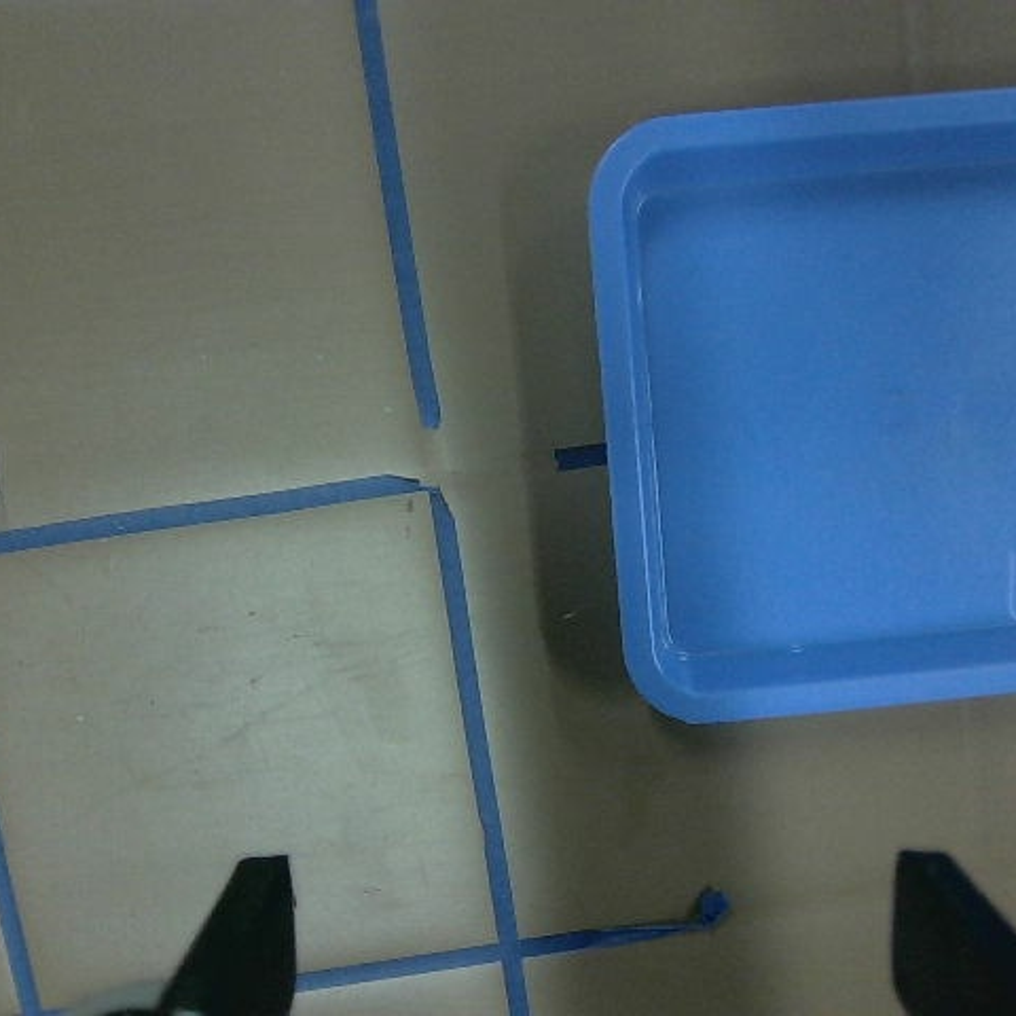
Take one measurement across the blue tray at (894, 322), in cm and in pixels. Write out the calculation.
Actual span ~ 26.6 cm
Edge pixels: (887, 101), (934, 700)
Span in the image = sqrt((934 - 887)**2 + (700 - 101)**2) = 601 px
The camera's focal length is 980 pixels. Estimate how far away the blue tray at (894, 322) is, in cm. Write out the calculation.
Depth = focal length * actual span / span in the image = 980 * 26.6 / 601 = 43.4 cm
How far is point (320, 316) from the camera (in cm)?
45.3
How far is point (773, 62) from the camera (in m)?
0.444
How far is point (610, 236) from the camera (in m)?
0.420
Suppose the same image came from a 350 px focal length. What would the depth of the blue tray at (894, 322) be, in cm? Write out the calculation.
Depth = focal length * actual span / span in the image = 350 * 26.6 / 601 = 15.5 cm
